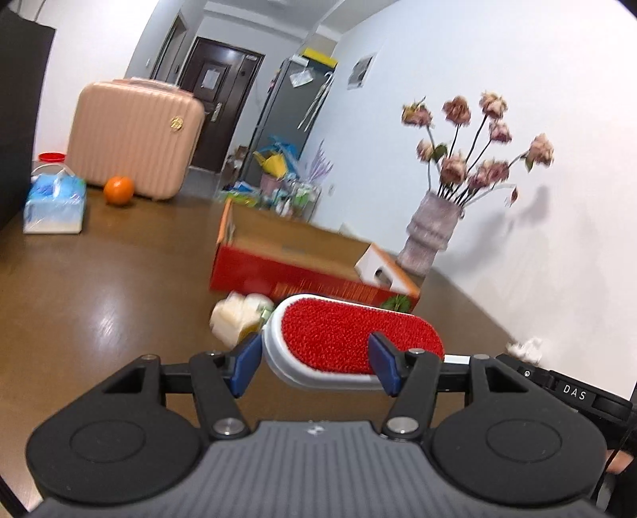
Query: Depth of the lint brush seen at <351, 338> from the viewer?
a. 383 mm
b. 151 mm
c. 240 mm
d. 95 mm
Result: b. 151 mm
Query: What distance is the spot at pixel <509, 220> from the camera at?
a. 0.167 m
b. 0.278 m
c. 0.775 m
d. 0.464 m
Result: c. 0.775 m
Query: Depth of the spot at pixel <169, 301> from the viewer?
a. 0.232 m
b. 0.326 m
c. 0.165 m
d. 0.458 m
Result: b. 0.326 m
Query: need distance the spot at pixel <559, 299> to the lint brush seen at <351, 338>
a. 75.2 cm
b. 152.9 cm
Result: a. 75.2 cm
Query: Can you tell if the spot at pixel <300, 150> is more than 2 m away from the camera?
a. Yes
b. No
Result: a. Yes
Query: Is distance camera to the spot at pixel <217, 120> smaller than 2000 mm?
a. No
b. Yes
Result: a. No
